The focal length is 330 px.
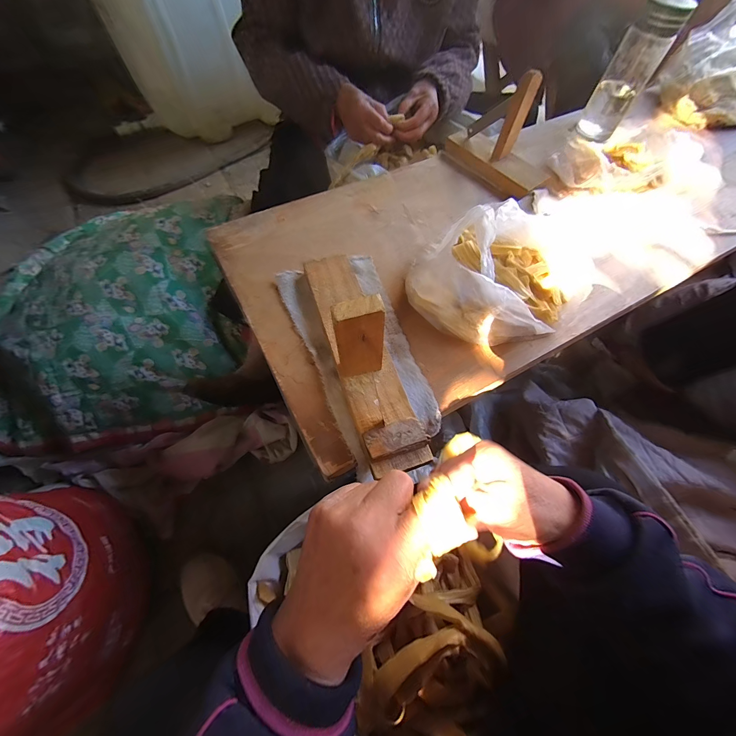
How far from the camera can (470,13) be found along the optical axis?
658mm

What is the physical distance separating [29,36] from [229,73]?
865mm

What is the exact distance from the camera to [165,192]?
3.810ft

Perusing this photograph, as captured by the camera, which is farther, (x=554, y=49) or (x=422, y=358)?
(x=554, y=49)

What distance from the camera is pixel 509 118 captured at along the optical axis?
1.594 ft

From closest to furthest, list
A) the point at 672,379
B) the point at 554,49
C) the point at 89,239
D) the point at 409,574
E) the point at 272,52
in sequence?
1. the point at 409,574
2. the point at 272,52
3. the point at 89,239
4. the point at 672,379
5. the point at 554,49

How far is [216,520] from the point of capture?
703 millimetres

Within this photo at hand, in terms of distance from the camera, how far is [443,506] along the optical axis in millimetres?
195

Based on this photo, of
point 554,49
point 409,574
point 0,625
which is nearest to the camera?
point 409,574

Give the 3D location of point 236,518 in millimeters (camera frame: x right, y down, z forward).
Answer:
(-289, 330, 714)

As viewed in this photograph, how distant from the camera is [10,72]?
4.226 ft

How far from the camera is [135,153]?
49.17 inches

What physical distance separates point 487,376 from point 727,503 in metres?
0.561

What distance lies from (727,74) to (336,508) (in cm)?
104.5

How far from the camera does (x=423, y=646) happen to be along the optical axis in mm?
344

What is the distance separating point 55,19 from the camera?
122.2 centimetres

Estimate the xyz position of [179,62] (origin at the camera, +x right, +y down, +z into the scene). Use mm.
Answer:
(-580, -940, 1001)

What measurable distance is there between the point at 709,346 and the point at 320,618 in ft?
3.196

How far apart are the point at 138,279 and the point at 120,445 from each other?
35.5 centimetres

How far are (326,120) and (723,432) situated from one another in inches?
44.42

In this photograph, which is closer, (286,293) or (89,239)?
(286,293)

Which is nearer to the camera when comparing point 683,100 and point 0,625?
point 0,625

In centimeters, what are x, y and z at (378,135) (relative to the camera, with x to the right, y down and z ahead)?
(2.0, -43.5, 60.8)
